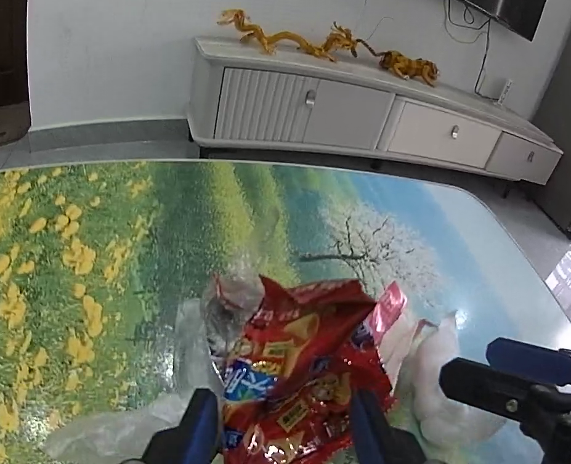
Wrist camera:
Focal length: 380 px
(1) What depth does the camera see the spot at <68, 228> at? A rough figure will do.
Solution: about 23 cm
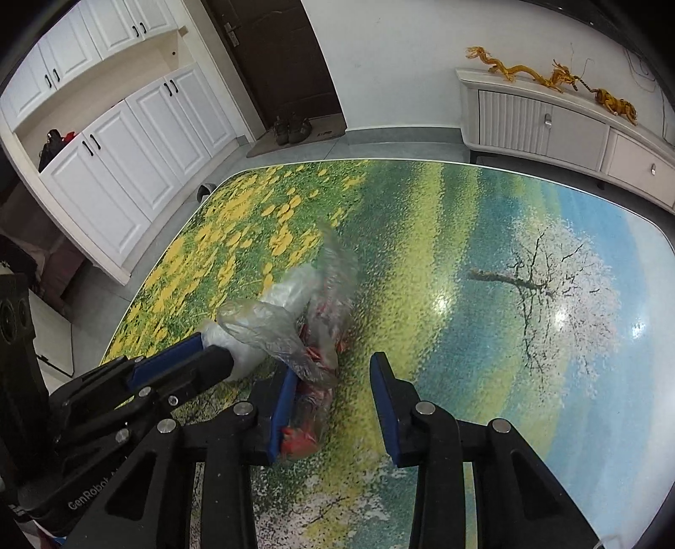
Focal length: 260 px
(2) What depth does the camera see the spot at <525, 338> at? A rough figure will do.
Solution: about 11 cm
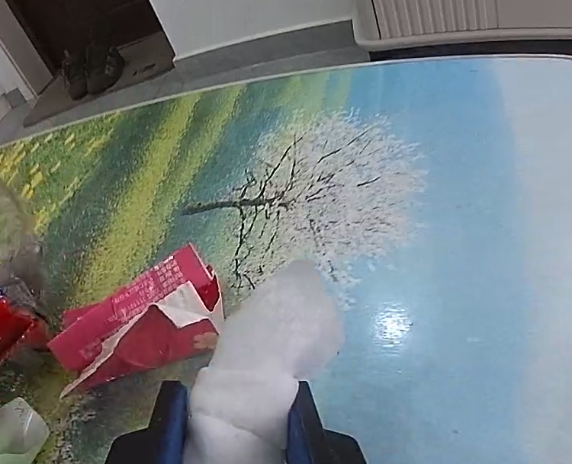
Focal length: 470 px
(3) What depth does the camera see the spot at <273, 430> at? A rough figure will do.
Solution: about 10 cm
